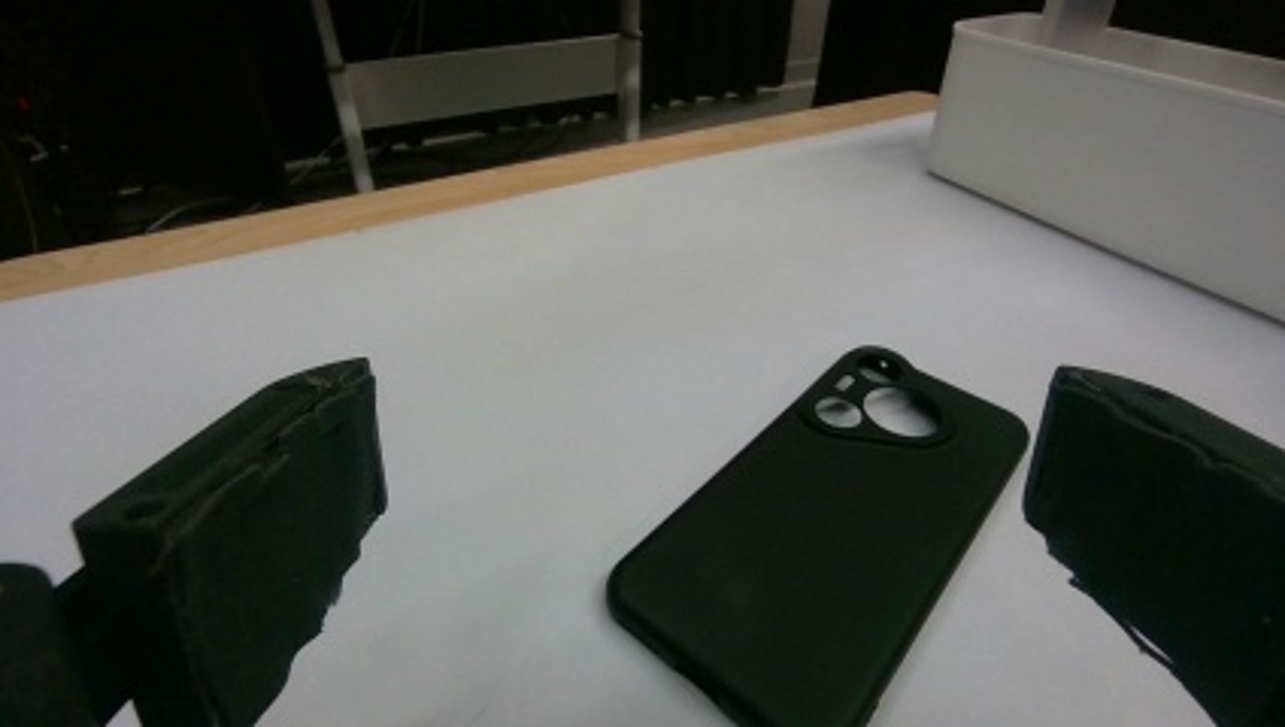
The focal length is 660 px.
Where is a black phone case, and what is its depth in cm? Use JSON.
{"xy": [777, 586], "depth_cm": 19.1}
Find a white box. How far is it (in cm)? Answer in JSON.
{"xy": [1113, 128], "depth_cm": 35.2}
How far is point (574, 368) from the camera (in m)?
0.28
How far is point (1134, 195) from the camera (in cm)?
35.4
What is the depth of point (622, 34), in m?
1.75
